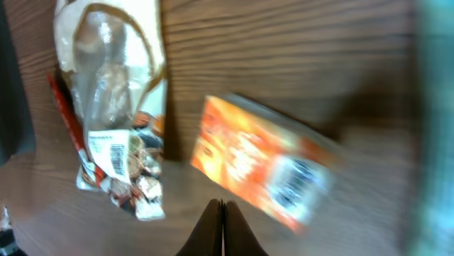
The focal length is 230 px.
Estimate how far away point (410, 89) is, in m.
0.104
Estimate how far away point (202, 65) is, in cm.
16.2
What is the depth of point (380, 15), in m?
0.104
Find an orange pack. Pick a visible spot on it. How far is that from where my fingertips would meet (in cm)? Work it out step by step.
Where the fingertips would meet: at (224, 211), depth ≈ 9.5 cm
Orange pack: at (262, 155), depth ≈ 12.1 cm
Ahead = object depth - fingertip depth = 12.1 - 9.5 = 2.6 cm
Right of the fingertips ≈ 2.0 cm
Down from the fingertips ≈ -2.0 cm
Straight-line distance = √(ahead² + right² + down²) = √(2.6² + 2.0² + (-2.0)²) = 3.8 cm
